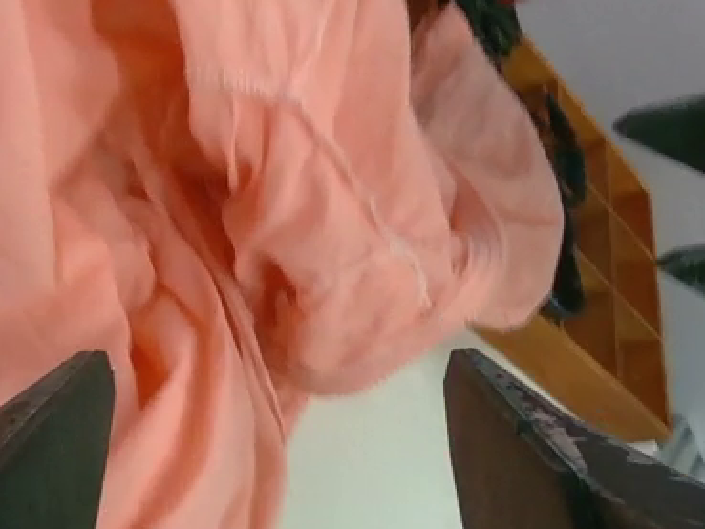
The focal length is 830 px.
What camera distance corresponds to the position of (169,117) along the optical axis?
30.6 centimetres

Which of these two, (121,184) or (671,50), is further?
(671,50)

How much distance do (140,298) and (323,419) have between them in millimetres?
159

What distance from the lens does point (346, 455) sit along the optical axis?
0.435 metres

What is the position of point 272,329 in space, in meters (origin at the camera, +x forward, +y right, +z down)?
(0.349, -0.035, 0.027)

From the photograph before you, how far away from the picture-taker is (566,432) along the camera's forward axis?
4.12 inches

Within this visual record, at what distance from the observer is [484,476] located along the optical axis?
12.0 centimetres

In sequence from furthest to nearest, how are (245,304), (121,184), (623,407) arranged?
(623,407) > (245,304) > (121,184)

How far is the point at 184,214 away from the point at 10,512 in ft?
0.771

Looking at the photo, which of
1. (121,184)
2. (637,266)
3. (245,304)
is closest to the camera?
(121,184)

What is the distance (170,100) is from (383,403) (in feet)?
0.770

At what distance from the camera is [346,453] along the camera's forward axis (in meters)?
0.436

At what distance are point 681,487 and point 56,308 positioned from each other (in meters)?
0.225

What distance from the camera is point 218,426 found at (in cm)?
29.0

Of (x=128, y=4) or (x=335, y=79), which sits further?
(x=335, y=79)

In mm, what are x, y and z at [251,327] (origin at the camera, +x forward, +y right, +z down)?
(335, -42, 26)

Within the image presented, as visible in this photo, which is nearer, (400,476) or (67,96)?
(67,96)

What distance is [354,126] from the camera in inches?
13.38

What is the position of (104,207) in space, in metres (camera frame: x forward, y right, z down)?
(0.290, -0.089, -0.021)

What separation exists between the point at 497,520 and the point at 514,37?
55.8 centimetres

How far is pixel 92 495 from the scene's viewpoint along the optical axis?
0.129 metres

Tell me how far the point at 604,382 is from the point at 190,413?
0.382m

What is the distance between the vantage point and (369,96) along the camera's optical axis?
0.345 meters
